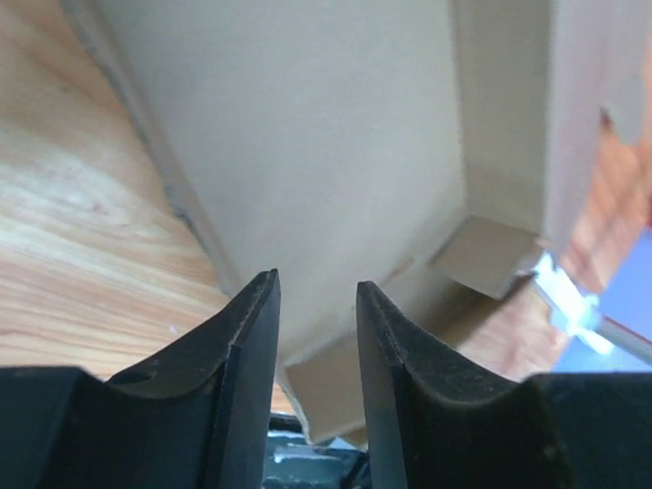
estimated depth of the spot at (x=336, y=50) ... 0.236 metres
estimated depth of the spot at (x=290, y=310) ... 0.295 metres
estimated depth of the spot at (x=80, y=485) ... 0.037 metres
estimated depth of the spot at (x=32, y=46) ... 0.160 metres
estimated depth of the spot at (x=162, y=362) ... 0.084 metres
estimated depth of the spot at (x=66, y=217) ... 0.191 metres
